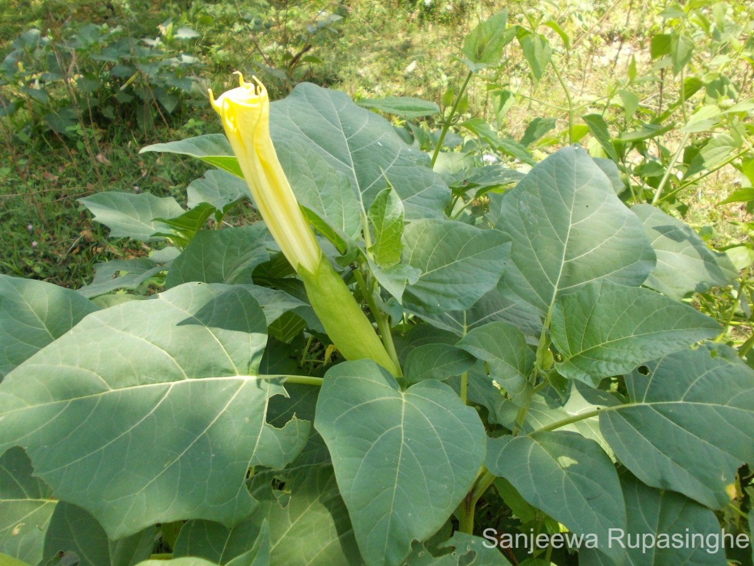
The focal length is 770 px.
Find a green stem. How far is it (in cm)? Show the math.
Position in the image: (379, 321)
Edge pixels: (357, 269), (402, 376)
Size in pixels = √((402 - 357)² + (376 - 269)²) = 116 px
Physical size ≈ 6.0 cm
Distance = focal length · physical size / size in pixels = 770 · 6.0 / 116 = 39.8 cm
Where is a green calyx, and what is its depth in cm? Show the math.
Position in the image: (344, 316)
Edge pixels: (305, 269), (393, 375)
Size in pixels = √((393 - 305)² + (375 - 269)²) = 138 px
Physical size ≈ 6.6 cm
Distance = focal length · physical size / size in pixels = 770 · 6.6 / 138 = 36.8 cm
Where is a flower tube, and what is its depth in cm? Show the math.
Position in the image: (293, 222)
Edge pixels: (227, 91), (395, 374)
Size in pixels = √((395 - 227)² + (374 - 91)²) = 329 px
Physical size ≈ 14.9 cm
Distance = focal length · physical size / size in pixels = 770 · 14.9 / 329 = 34.9 cm
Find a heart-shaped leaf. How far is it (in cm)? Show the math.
Position in the image: (357, 148)
Edge pixels: (278, 101), (446, 202)
Size in pixels = √((446 - 278)² + (202 - 101)²) = 196 px
Physical size ≈ 11.6 cm
Distance = focal length · physical size / size in pixels = 770 · 11.6 / 196 = 45.6 cm
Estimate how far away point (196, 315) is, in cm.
36.9
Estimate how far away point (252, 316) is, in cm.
37.2
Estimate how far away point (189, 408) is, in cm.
34.6
